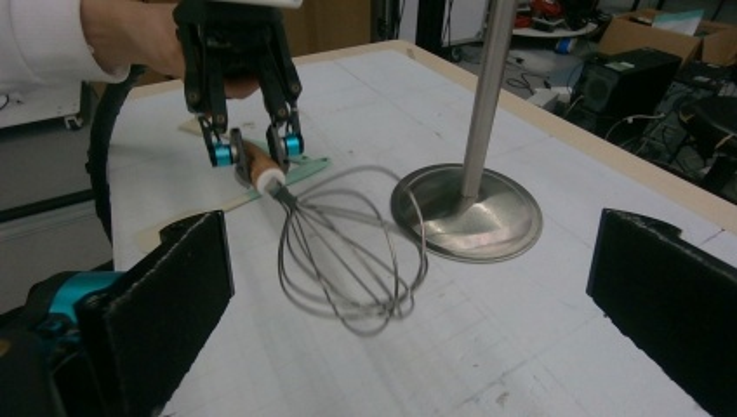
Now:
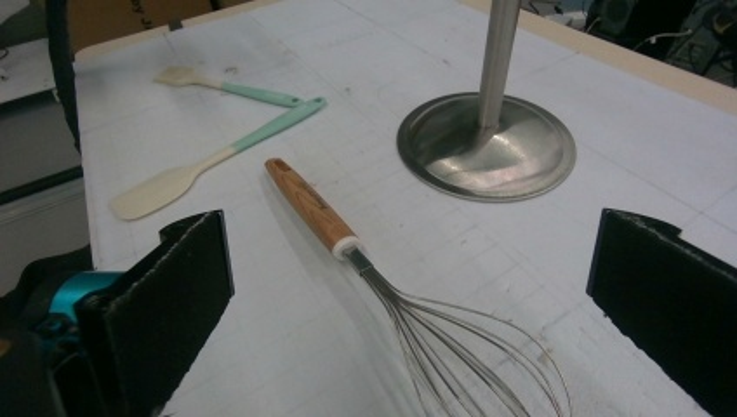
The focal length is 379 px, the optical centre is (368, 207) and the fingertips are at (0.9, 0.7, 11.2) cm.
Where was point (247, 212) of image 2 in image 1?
[256, 254]
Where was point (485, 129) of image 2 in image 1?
[466, 198]
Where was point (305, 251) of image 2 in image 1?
[306, 293]
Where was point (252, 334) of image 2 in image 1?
[254, 362]
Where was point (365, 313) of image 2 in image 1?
[355, 350]
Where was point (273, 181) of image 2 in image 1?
[280, 228]
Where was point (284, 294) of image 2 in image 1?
[285, 328]
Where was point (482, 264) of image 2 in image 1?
[456, 315]
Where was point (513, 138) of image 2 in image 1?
[490, 207]
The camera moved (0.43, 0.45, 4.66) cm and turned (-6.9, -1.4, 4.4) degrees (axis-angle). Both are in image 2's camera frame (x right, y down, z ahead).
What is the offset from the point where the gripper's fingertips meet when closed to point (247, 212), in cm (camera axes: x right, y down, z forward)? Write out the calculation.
Match in image 1: (256, 254)
Lens distortion: small
Corrected for the turn = (256, 254) rotated by (6.9, 1.4, -4.4) degrees = (269, 216)
Shift in x = 269 - 247 = 22 px
Pixels from centre = 269 - 368 = -99 px
Depth = (focal length · move right - pixels from centre · move ahead) / shift = (379 · 0.43 - (-99) · 4.66) / 22 = (162.97 - (-461.34)) / 22 = 624.31 / 22 = 28.4 cm
Right of the camera = (x - centre x) · depth / focal length = (247 - 368) · 28.4 / 379 = -9.1 cm
Down from the camera = (y - centre y) · depth / focal length = (212 - 207) · 28.4 / 379 = 0.4 cm
Offset = (right, down, depth) - fingertips = (-9.1, 0.4, 28.4) - (0.9, 0.7, 11.2) = (-10.0, -0.3, 17.2) cm
Between the fingers? no
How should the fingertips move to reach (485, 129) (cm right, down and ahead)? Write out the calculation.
Match in image 1: (466, 198)
Lens distortion: small
Corrected for the turn = (466, 198) rotated by (6.9, 1.4, -4.4) degrees = (474, 144)
Shift in y = 144 - 129 = 15 px
Pixels from centre = 144 - 207 = -63 px
Depth = (focal length · move down - pixels from centre · move ahead) / shift = (379 · 0.45 - (-63) · 4.66) / 15 = (170.55 - (-293.58)) / 15 = 464.13 / 15 = 30.9 cm
Right of the camera = (x - centre x) · depth / focal length = (485 - 368) · 30.9 / 379 = 9.5 cm
Down from the camera = (y - centre y) · depth / focal length = (129 - 207) · 30.9 / 379 = -6.4 cm
Offset = (right, down, depth) - fingertips = (9.5, -6.4, 30.9) - (0.9, 0.7, 11.2) = (8.6, -7.1, 19.7) cm
Between the fingers? no
